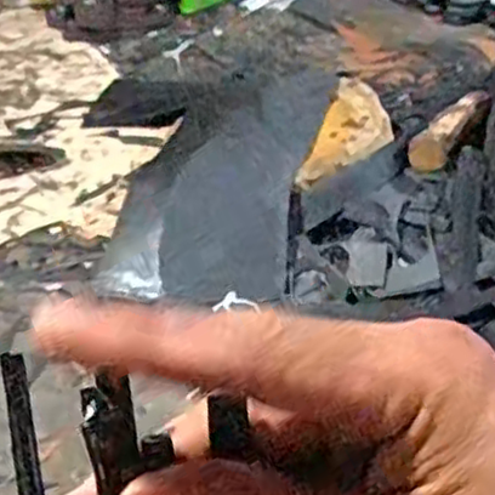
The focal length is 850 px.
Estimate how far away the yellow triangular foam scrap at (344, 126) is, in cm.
135.5
